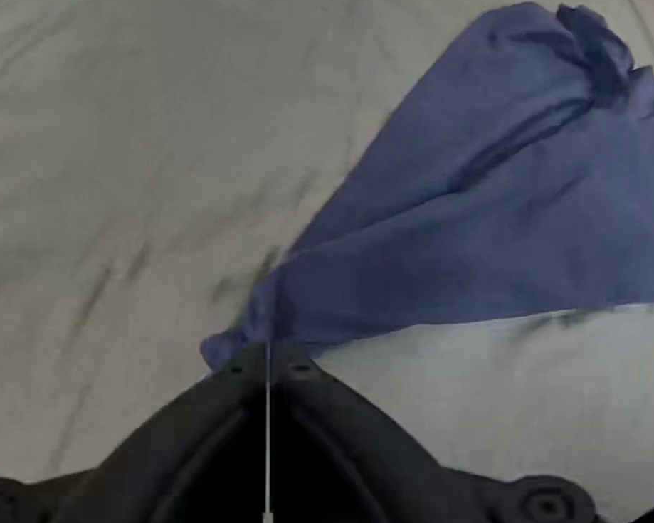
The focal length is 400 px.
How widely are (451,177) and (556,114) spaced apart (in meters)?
0.14

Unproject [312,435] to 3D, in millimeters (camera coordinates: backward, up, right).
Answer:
(-81, -37, -2)

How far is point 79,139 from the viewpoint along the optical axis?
211mm

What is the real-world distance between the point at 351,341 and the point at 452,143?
15.3 cm

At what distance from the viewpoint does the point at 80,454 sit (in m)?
0.17

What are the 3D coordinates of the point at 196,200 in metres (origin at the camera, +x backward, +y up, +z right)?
(-0.220, 0.034, -0.074)

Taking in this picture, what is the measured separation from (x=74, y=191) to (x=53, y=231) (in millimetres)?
27

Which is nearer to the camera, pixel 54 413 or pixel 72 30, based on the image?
pixel 54 413

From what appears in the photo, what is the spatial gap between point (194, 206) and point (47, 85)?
146 millimetres

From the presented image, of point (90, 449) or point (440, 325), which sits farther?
point (440, 325)

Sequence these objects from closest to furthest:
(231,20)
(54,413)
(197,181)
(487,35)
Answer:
(54,413), (197,181), (231,20), (487,35)

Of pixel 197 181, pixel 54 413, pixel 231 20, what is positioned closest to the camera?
pixel 54 413

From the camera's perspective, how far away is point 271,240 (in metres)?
0.23

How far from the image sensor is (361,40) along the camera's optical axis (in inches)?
11.43

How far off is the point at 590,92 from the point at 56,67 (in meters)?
0.47

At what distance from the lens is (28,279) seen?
0.18 m

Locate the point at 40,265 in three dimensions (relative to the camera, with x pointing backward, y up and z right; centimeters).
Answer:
(-18.5, -0.9, -15.5)

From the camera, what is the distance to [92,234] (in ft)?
0.65

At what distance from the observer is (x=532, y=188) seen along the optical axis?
270 millimetres

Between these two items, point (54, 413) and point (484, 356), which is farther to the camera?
point (484, 356)

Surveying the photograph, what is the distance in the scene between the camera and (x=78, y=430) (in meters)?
0.17

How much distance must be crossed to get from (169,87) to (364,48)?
6.16 inches

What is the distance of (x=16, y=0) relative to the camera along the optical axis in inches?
8.83
